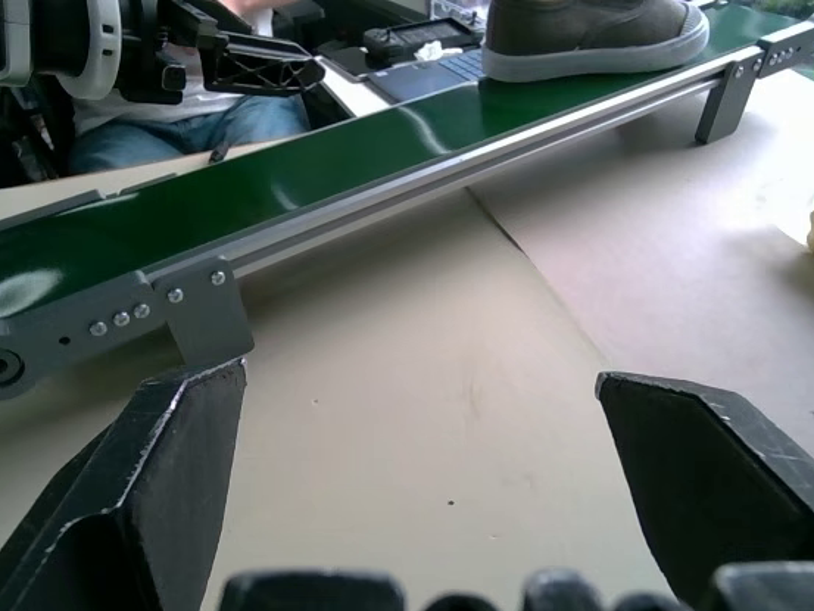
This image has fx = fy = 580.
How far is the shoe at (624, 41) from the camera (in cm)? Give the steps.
Actual size ~ 14.5 cm
Opposite edges: (486, 41), (707, 41)
Size in pixels = 707 - 486 = 221 px
Distance from the camera = focal length * actual size / size in pixels = 580 * 14.5 / 221 = 38.1 cm
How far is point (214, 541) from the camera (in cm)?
8.1
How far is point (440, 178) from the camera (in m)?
0.307
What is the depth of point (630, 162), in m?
0.467
